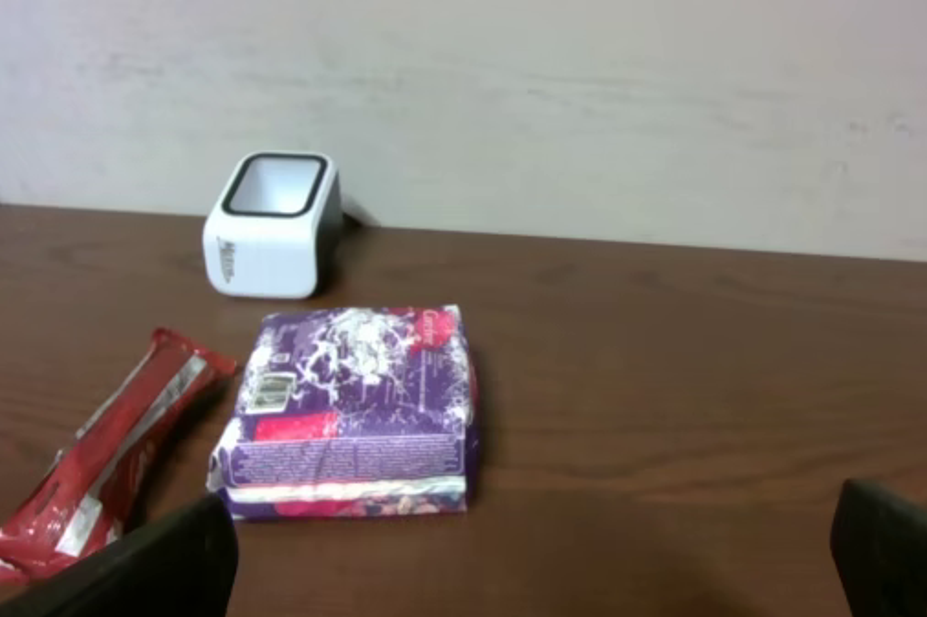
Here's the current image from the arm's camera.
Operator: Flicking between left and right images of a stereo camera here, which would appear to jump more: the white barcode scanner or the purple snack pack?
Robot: The purple snack pack.
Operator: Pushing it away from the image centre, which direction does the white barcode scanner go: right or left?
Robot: Left.
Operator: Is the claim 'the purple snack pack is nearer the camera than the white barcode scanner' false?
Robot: No.
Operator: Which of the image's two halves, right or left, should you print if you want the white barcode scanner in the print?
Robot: Left.
